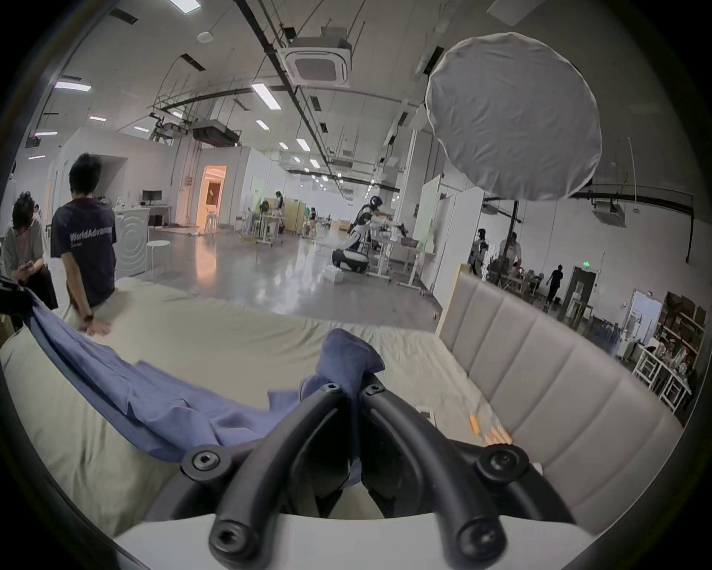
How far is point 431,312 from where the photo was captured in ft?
9.06

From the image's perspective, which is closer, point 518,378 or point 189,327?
point 518,378

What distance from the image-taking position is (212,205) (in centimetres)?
592.3

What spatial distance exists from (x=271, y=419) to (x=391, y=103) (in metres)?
6.90

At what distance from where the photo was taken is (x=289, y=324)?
85.6 cm

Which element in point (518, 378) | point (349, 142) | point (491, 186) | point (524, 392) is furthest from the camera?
point (349, 142)

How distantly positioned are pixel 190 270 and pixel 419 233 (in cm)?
402.2

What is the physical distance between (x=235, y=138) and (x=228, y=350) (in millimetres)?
7850

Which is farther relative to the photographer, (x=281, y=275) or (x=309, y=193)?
(x=309, y=193)

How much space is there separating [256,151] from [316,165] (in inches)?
87.28

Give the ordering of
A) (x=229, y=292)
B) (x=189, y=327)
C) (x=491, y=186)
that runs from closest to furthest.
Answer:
(x=189, y=327), (x=491, y=186), (x=229, y=292)

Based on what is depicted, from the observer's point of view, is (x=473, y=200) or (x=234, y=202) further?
(x=234, y=202)

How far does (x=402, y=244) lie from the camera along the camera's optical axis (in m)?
3.72

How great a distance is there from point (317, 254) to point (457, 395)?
4.65m

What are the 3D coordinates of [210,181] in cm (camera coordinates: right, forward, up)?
(-513.1, 566.8, 366.1)

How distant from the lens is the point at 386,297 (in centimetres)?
300.6

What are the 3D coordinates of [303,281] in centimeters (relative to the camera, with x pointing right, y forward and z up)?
(-77.1, 302.9, 5.5)

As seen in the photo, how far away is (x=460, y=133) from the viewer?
0.75 meters

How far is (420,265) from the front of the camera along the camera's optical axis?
4372 millimetres

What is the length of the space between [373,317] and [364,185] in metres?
5.62

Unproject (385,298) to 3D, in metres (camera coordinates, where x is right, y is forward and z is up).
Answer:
(0.412, 2.954, -0.189)

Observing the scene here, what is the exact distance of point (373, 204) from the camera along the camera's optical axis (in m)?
4.08

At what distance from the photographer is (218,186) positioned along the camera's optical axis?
577.9 cm
